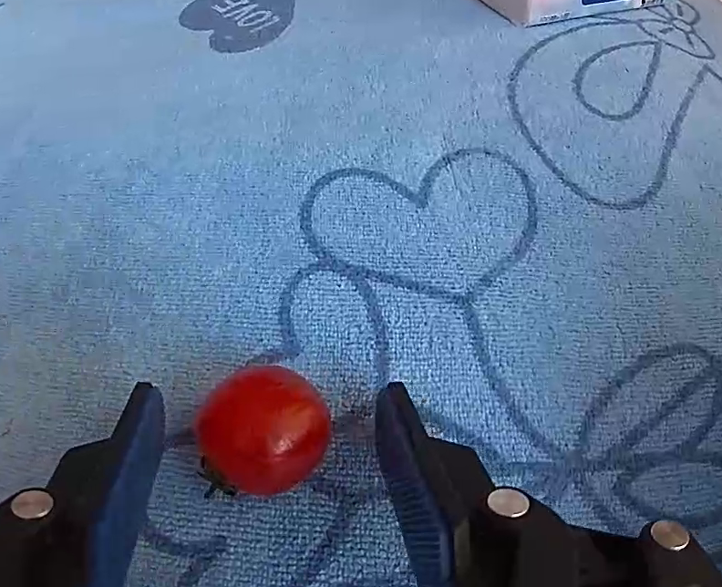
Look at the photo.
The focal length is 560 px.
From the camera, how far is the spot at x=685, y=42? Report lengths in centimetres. Maybe 25.5 cm.
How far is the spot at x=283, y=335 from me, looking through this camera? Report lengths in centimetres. Approximately 14.7 cm.
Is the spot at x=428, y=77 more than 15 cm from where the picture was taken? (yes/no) yes
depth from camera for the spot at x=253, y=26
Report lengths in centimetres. 24.8 cm from the camera.
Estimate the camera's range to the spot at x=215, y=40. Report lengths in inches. 9.5 in or so.
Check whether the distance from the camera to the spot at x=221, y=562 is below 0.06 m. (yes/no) no
